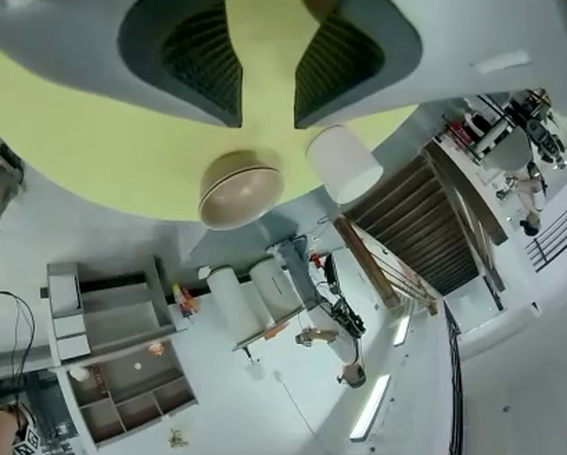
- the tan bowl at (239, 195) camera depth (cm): 30.3
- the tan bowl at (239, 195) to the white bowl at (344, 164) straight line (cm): 15.6
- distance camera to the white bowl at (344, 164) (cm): 27.7
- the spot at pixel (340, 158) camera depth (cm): 27.9
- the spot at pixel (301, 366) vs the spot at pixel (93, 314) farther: spot at pixel (301, 366)
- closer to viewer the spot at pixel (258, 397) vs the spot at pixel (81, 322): spot at pixel (81, 322)
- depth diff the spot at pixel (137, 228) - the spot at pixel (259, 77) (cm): 106.0
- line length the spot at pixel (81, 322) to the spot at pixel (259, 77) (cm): 164.1
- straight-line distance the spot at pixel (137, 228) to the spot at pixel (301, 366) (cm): 237.4
